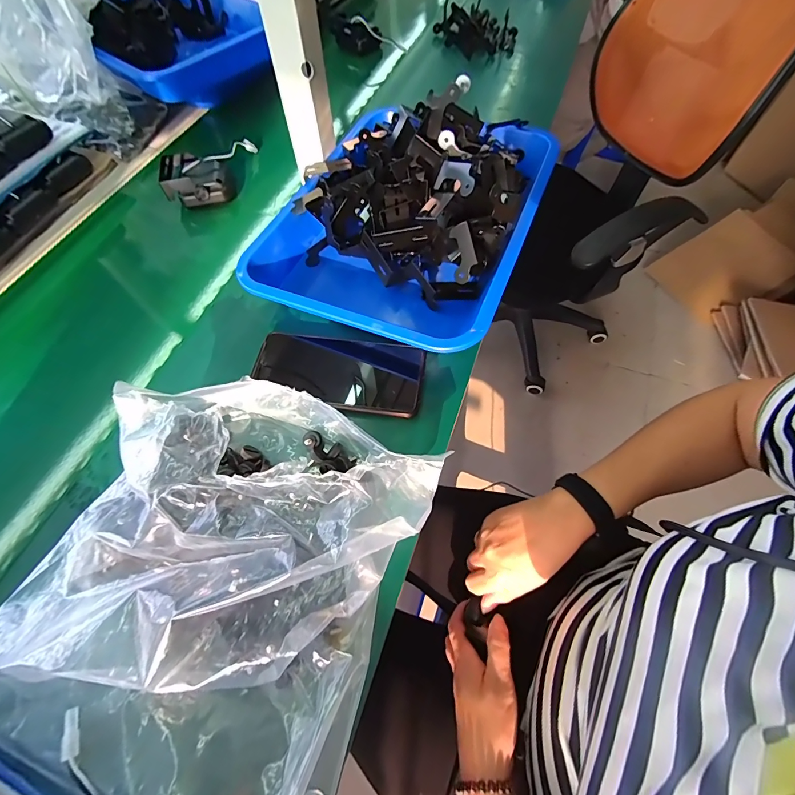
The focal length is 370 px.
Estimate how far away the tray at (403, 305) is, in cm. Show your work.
Endpoints: (241, 255), (518, 255)
Real span ~ 31.0 cm
Apparent span = 518 - 241 = 277 px
Depth = focal length * real span / apparent span = 370 * 31.0 / 277 = 41.4 cm
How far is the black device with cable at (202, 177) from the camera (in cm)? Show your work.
Endpoints: (158, 172), (258, 152)
Real span ~ 13.9 cm
Apparent span = sqrt((258 - 158)**2 + (172 - 152)**2) = 102 px
Depth = focal length * real span / apparent span = 370 * 13.9 / 102 = 50.4 cm
